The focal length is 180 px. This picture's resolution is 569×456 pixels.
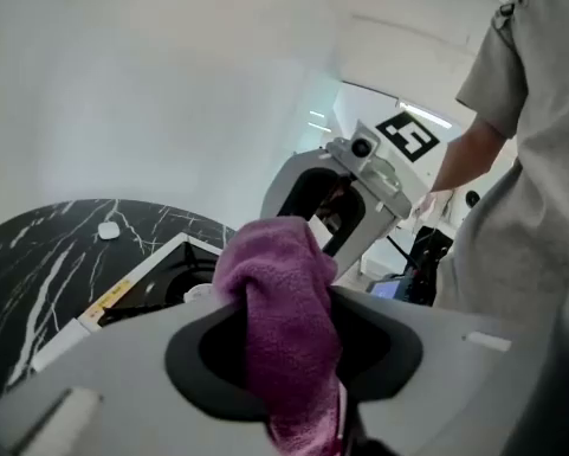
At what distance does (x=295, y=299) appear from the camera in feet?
0.24

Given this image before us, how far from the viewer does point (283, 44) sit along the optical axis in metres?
0.88

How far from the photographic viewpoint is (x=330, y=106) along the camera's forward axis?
6.565 feet

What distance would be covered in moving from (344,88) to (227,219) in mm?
2685

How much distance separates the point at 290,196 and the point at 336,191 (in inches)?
1.90

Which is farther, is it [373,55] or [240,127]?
[373,55]

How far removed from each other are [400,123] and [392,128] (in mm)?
14

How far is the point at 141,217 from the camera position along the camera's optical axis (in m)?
0.45

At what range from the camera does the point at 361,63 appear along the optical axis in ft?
6.02

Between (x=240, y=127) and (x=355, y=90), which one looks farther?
(x=355, y=90)

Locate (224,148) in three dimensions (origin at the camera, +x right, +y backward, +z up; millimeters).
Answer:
(-396, -1044, 503)

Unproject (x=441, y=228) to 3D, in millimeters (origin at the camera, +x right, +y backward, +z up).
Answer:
(1451, -1333, -52)

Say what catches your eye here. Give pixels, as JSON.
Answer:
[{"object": "magenta terry cloth", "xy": [285, 335]}]

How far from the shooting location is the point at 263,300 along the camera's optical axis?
8.2 cm

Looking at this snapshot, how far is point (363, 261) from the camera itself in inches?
91.41

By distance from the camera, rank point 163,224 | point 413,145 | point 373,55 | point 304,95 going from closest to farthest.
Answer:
point 413,145 → point 163,224 → point 304,95 → point 373,55

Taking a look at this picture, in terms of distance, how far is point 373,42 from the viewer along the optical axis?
157.4 centimetres

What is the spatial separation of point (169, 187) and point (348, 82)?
9.345 ft
